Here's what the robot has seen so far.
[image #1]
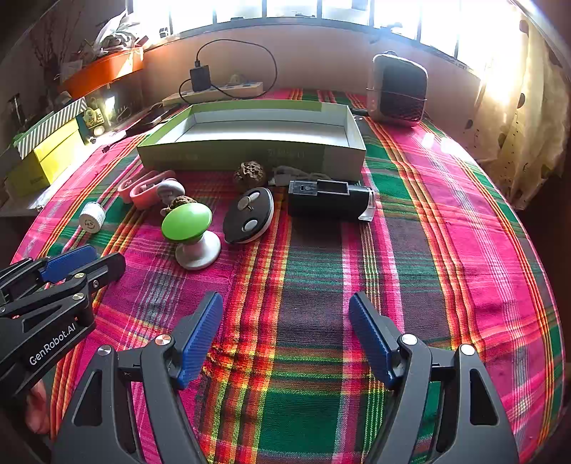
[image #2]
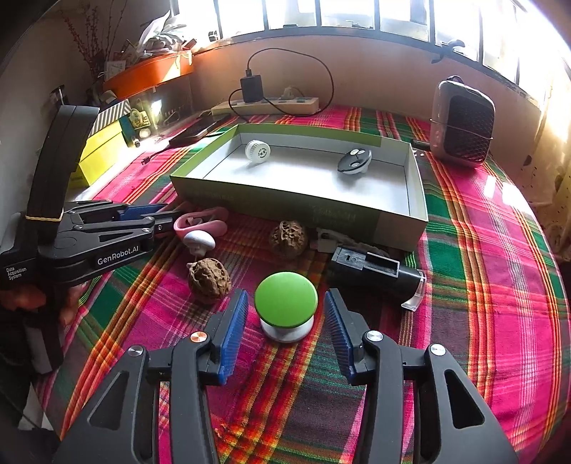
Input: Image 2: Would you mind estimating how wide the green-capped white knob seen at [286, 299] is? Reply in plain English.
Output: The width of the green-capped white knob seen at [286, 299] is 3.1 cm.
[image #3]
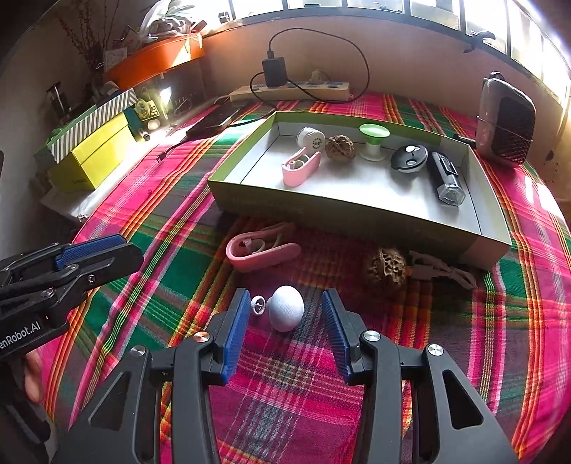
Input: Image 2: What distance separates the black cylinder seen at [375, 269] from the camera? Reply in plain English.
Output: Seen from the camera, the black cylinder seen at [375, 269] lies at a depth of 12.8 cm.
